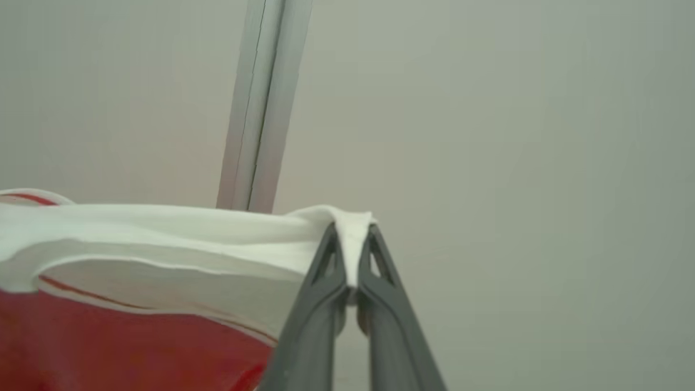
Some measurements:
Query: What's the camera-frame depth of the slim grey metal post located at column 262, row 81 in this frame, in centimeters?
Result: 43.2 cm
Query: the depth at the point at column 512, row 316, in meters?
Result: 0.419 m
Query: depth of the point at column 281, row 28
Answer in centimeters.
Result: 42.2 cm
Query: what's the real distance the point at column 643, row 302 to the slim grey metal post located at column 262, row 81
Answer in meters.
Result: 0.540 m
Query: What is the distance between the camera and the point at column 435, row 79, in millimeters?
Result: 406 mm
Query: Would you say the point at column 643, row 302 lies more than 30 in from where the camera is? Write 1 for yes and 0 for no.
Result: 0
